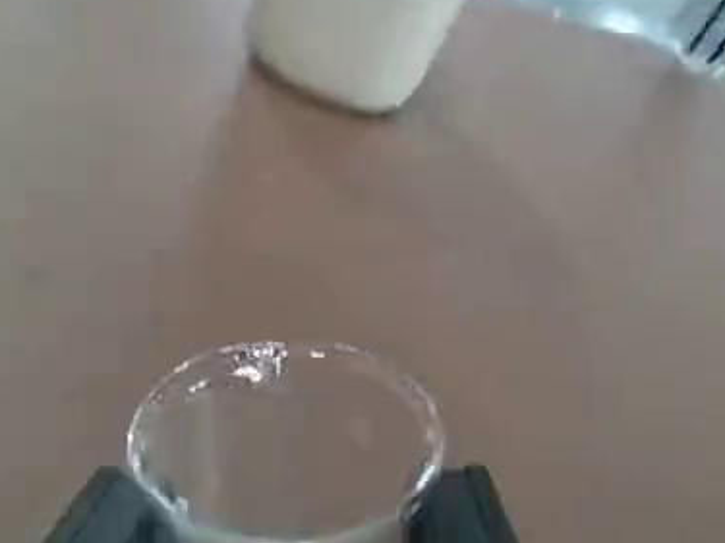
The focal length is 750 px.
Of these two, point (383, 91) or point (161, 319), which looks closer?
point (161, 319)

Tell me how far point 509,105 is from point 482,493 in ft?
1.664

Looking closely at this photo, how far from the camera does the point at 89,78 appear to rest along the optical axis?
41.6cm

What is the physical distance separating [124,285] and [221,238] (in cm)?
6.0

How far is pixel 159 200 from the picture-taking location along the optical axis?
36.3cm

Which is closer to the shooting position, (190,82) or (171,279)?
(171,279)

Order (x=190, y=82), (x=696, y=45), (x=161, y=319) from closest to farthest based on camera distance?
(x=161, y=319) < (x=190, y=82) < (x=696, y=45)

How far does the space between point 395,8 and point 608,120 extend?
0.949 feet

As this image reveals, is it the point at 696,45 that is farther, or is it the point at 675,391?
the point at 696,45

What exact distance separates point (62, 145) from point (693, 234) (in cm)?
43.4

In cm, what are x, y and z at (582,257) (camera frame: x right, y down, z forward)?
(13.7, -0.9, 46.8)

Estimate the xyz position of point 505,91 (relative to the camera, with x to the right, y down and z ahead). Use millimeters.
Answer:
(118, -149, 618)

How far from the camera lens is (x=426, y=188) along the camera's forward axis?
0.462m

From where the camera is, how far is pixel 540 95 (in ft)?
2.107

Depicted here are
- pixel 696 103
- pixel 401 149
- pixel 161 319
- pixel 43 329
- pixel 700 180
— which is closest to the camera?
pixel 43 329

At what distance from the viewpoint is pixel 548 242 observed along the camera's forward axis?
0.467 meters

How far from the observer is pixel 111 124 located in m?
0.393

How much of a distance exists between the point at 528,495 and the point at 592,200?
27.8 cm

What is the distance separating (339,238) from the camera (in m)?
0.394

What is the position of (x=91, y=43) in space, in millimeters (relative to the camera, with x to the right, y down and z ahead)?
(-164, -138, 443)

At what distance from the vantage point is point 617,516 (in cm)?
32.3

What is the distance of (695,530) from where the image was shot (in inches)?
13.16

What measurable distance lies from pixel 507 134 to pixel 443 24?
0.123 metres
